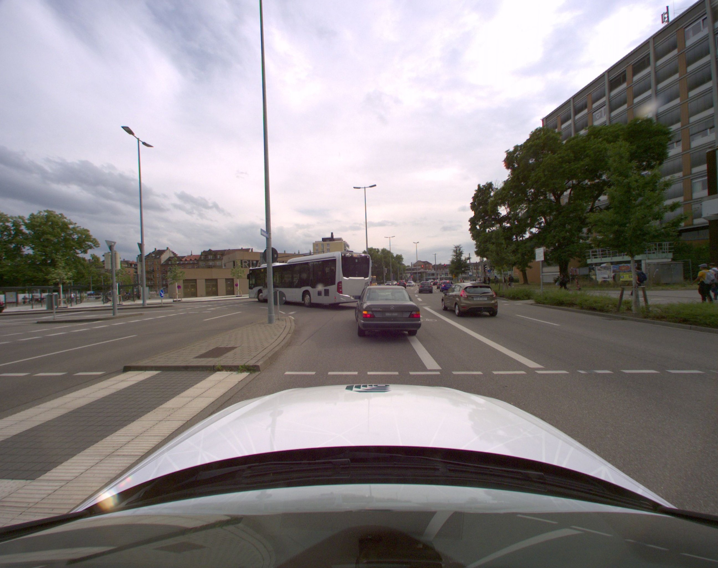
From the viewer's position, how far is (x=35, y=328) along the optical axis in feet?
35.9

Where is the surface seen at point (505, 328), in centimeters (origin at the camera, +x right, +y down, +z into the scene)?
(445, 142, 846)

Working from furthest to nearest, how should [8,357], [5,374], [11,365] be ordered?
1. [8,357]
2. [11,365]
3. [5,374]

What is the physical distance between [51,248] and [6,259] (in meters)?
9.77

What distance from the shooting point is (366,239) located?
30377 mm

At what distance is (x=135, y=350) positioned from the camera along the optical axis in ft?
20.5

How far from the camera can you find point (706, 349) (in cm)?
556

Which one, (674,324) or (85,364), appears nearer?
(85,364)

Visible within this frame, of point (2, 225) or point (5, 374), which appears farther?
point (2, 225)

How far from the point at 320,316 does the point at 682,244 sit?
38.0 m

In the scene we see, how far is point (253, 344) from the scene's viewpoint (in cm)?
622

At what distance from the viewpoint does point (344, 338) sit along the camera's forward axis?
7.25 m

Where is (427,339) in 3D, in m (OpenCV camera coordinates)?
(1.64, 1.47, 6.95)

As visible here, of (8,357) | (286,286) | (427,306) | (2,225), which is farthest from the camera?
(2,225)

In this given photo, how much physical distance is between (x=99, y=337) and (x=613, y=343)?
13909 millimetres

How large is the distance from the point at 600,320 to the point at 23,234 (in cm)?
10172

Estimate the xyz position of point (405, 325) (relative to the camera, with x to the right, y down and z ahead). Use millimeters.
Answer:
(1021, 1036, 6618)

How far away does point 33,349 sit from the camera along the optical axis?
21.8 feet

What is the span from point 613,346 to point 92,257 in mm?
96584

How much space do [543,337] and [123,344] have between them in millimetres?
10949

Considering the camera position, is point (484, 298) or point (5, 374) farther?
point (484, 298)

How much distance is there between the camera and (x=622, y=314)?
10.2 metres

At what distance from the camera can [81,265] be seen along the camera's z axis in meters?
65.8
